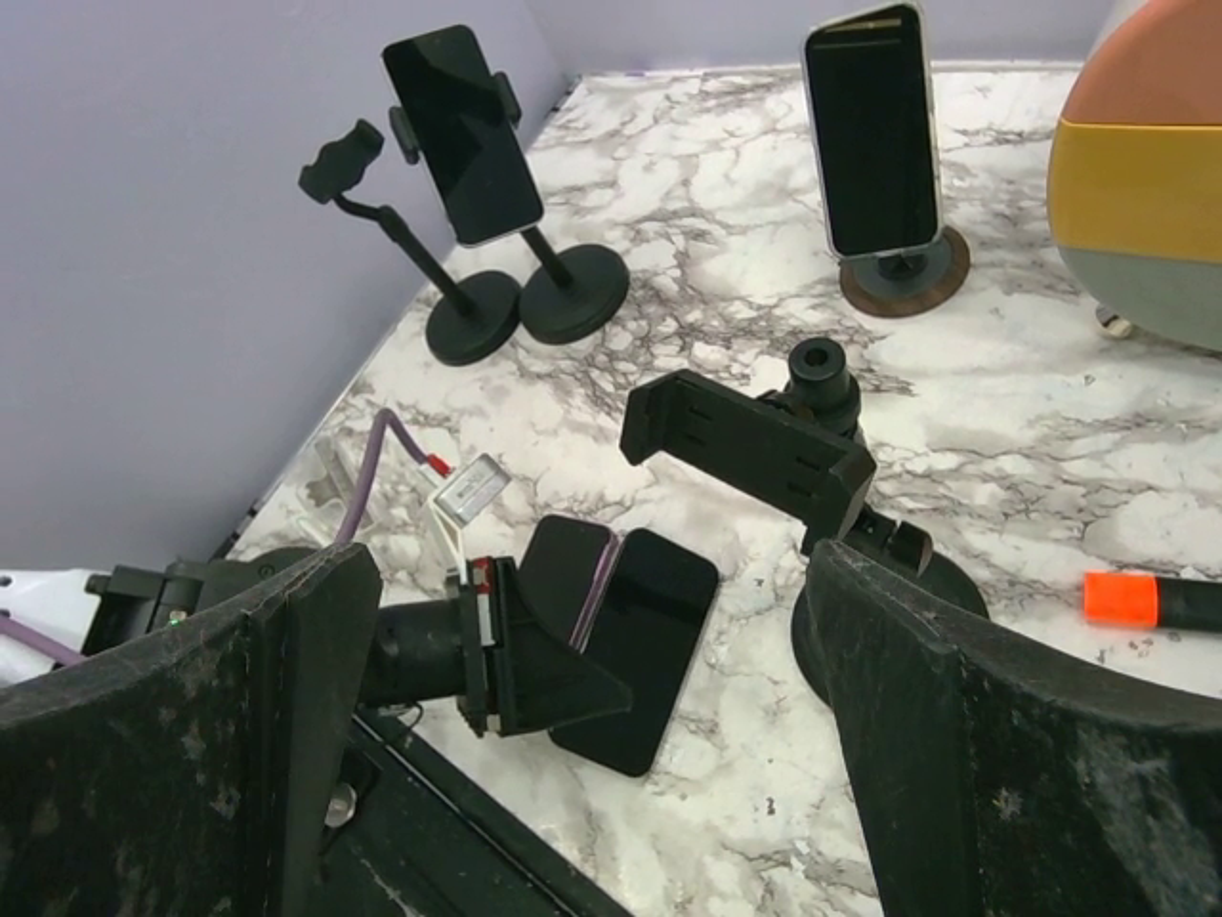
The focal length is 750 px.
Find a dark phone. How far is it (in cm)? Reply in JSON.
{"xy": [440, 71], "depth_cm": 51.9}
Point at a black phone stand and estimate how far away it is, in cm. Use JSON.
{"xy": [472, 319], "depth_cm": 74.4}
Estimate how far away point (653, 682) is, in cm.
48.6
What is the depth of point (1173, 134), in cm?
33.2
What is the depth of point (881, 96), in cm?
46.8
